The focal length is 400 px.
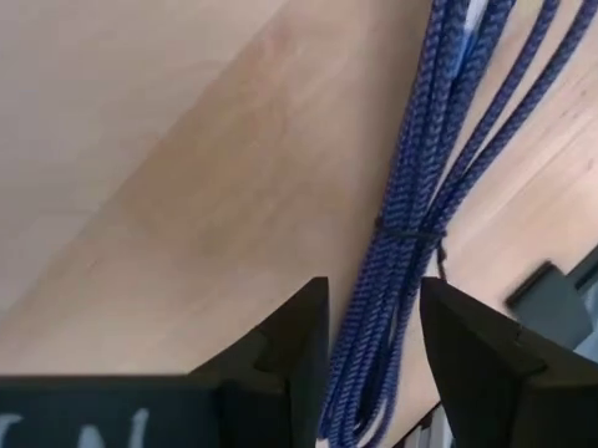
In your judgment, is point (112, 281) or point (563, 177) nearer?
point (112, 281)

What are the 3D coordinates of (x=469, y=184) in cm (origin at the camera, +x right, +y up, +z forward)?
(5.0, 1.2, 11.4)

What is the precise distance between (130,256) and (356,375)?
75 millimetres

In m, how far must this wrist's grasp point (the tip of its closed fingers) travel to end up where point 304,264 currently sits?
0.027

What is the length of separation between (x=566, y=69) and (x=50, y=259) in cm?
15.5

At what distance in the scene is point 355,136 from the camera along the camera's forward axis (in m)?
0.111

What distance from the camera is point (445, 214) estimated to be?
0.377ft

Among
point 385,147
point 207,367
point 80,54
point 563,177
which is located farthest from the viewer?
point 563,177

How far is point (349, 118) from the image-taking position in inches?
4.27

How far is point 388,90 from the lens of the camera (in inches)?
4.26

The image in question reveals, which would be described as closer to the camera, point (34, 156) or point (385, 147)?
point (34, 156)

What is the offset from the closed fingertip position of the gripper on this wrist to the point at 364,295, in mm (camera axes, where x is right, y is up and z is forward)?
(-2, -1, 12)

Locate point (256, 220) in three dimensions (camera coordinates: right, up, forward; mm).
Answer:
(-11, 1, 111)

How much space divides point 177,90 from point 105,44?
16mm

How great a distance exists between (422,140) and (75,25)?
0.079 m

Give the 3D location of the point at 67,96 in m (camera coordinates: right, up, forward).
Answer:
(-0.047, 0.026, 0.088)

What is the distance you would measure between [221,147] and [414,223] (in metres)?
0.055

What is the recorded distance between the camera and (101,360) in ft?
0.362

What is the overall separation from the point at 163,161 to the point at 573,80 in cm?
13.1

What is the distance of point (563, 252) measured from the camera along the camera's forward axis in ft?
0.544

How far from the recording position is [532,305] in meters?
0.154

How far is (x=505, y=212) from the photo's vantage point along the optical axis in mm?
144

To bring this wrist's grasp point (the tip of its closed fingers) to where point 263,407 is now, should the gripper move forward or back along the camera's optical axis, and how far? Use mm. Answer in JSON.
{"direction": "back", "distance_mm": 60}

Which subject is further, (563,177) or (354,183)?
(563,177)

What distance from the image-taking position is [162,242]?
101 mm

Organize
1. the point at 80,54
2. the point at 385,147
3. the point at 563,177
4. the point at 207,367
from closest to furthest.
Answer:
1. the point at 207,367
2. the point at 80,54
3. the point at 385,147
4. the point at 563,177

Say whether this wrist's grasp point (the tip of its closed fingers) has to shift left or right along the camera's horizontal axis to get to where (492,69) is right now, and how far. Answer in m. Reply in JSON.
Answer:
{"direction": "right", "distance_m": 0.034}
